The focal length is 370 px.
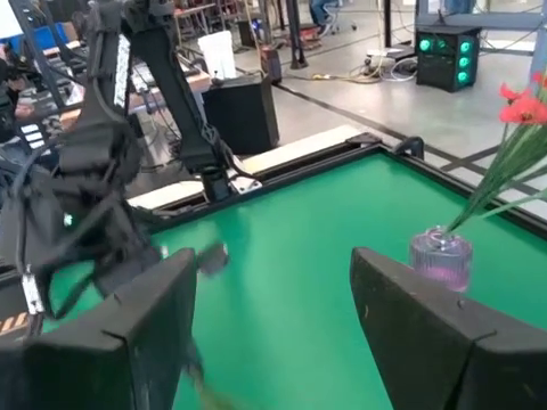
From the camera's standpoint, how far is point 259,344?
0.470 m

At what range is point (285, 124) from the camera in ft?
11.018

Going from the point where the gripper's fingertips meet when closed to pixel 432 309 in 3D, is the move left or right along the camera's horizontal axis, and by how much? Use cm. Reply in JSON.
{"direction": "right", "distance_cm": 3.0}

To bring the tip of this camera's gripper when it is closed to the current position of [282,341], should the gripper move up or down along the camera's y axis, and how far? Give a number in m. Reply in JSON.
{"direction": "down", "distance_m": 0.153}

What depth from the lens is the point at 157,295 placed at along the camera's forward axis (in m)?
0.070

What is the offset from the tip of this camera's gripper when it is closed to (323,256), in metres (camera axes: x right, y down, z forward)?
(0.075, 0.063, 0.479)

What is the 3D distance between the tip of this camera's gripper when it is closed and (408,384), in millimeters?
45

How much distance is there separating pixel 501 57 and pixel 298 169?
3.751 metres

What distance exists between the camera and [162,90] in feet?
1.827

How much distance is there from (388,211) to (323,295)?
0.220m

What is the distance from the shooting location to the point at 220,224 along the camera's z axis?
712 millimetres

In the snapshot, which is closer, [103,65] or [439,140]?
[103,65]

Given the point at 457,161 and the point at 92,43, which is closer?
the point at 92,43

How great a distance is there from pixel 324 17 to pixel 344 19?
0.948ft

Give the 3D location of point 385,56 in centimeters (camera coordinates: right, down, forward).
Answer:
(116.6, -156.1, 397.6)

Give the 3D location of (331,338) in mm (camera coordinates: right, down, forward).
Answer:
(69, 164, 461)

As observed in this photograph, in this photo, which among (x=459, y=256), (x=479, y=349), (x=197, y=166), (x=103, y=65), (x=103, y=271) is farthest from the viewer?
(x=197, y=166)

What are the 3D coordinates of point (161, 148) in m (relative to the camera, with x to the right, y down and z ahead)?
(-0.901, -0.451, 2.886)

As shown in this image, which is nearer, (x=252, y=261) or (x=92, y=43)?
(x=92, y=43)

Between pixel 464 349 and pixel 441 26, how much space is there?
383.0 centimetres

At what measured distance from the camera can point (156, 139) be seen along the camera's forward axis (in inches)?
113.42

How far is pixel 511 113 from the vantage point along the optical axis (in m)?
0.361

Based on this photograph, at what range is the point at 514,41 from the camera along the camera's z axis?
3.186 m

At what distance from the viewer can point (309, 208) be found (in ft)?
2.319

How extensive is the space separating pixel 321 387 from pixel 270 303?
0.463 ft

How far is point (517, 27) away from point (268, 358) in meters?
3.390

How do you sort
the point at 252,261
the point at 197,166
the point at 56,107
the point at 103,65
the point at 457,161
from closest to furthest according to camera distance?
the point at 103,65 < the point at 252,261 < the point at 197,166 < the point at 56,107 < the point at 457,161
